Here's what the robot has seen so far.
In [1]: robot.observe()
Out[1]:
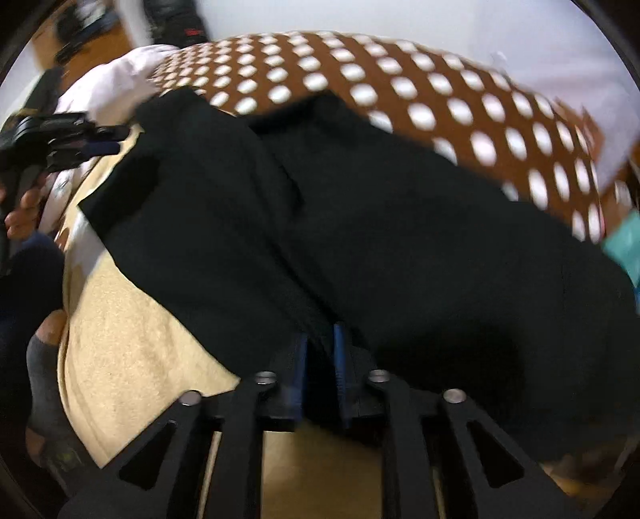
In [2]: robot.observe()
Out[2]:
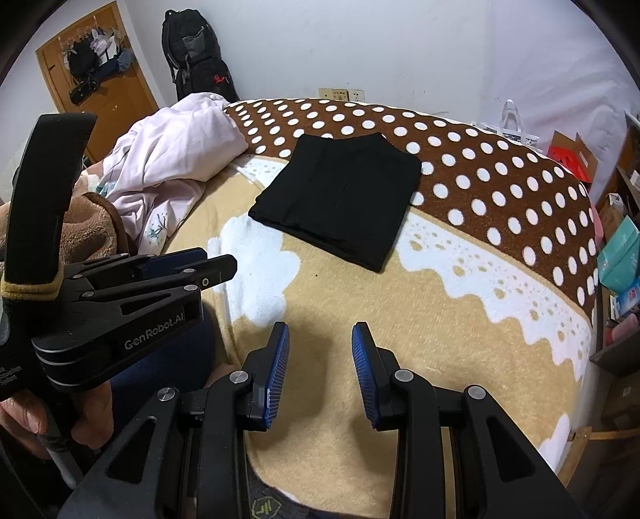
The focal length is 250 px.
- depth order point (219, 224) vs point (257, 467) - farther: point (219, 224)
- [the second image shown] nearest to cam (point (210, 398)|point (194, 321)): point (210, 398)
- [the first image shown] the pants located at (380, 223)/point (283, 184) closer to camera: the pants located at (380, 223)
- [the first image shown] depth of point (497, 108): 159 mm
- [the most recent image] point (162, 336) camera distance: 81 mm
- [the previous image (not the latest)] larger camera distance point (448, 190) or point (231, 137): point (231, 137)
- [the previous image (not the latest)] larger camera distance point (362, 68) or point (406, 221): point (362, 68)
